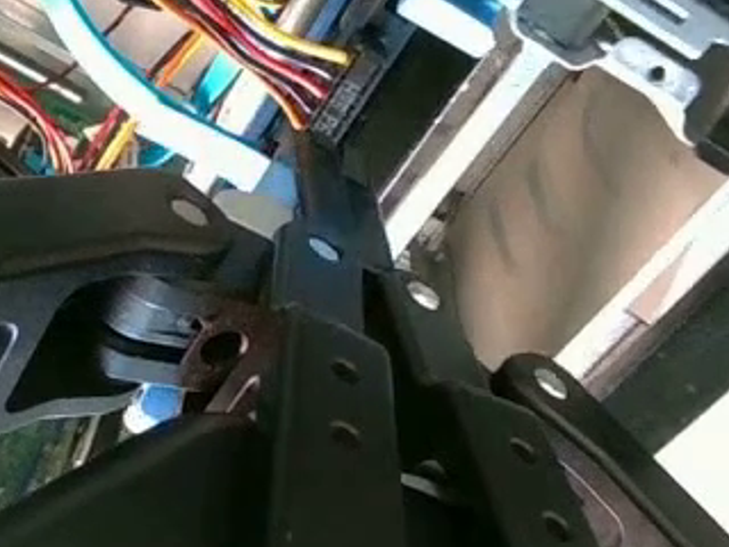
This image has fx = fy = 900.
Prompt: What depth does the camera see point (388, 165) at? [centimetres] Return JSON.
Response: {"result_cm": 17.7}

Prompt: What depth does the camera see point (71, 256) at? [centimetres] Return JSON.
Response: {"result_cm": 9.5}

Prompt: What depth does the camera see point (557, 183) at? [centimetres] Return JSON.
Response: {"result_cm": 28.1}

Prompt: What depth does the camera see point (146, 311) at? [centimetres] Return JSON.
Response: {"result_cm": 11.0}

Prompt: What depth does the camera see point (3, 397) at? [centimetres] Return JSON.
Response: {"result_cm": 9.7}

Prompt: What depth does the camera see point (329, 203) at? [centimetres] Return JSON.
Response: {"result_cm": 14.5}

